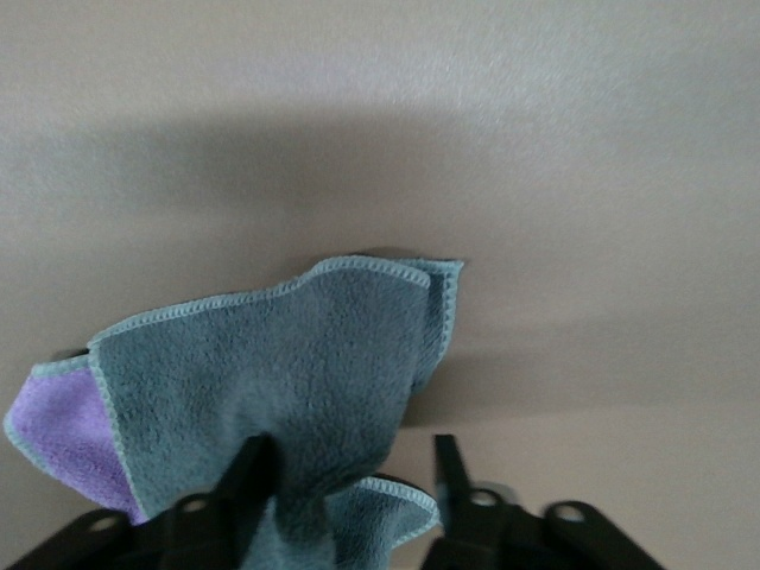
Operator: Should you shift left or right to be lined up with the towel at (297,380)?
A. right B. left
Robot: B
